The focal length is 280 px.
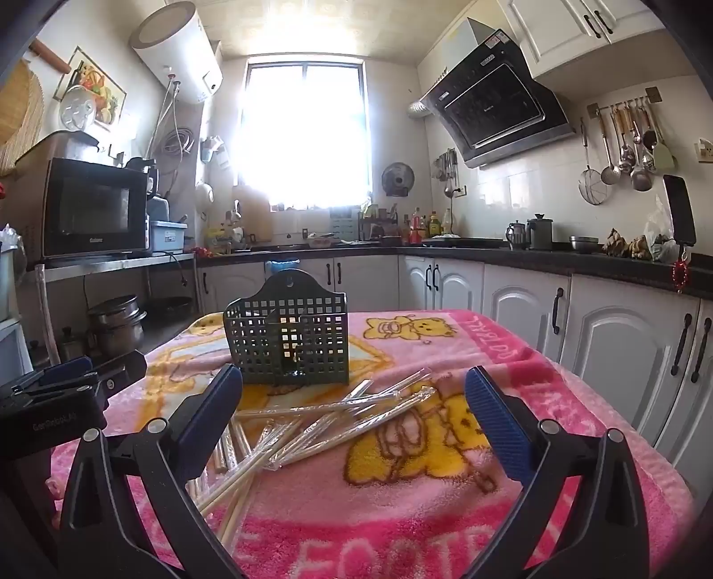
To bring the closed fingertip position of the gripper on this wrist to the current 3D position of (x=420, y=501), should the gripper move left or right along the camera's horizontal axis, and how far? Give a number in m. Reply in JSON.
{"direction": "right", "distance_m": 0.051}

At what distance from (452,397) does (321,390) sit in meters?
0.18

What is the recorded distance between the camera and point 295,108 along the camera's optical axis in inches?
79.85

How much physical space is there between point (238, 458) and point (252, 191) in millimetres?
2102

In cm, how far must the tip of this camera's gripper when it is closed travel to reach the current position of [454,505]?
15.5

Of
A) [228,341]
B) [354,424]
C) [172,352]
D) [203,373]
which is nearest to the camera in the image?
[354,424]

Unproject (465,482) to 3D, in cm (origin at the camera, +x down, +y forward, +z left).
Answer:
(16.3, 17.9, -9.6)

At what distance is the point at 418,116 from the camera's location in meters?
2.05

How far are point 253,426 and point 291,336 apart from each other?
0.14m

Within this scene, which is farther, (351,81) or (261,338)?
(351,81)

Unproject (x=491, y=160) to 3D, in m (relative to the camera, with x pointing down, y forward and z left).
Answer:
(-0.816, 1.387, -0.843)

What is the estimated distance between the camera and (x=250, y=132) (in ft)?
6.47

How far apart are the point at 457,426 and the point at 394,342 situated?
0.28m

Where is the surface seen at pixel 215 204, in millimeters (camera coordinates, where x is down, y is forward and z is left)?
(-692, 1874, 1088)

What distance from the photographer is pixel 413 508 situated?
0.523 ft

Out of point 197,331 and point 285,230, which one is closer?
point 197,331

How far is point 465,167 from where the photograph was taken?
5.692 feet

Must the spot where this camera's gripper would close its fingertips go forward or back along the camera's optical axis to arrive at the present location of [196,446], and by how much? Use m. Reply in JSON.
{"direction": "back", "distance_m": 0.063}

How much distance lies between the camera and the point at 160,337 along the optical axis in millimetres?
967

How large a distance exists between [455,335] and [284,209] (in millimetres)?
1862

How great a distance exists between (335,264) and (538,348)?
121.2 centimetres

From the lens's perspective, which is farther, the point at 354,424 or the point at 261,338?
the point at 261,338

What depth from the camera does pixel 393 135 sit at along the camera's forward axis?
212.7 centimetres

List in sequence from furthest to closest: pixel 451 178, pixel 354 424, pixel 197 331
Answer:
1. pixel 451 178
2. pixel 197 331
3. pixel 354 424

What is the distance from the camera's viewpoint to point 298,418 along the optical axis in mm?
285

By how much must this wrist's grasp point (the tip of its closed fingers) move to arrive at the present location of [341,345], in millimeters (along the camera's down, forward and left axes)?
(35, 240, 19)

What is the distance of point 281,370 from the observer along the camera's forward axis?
0.37 metres
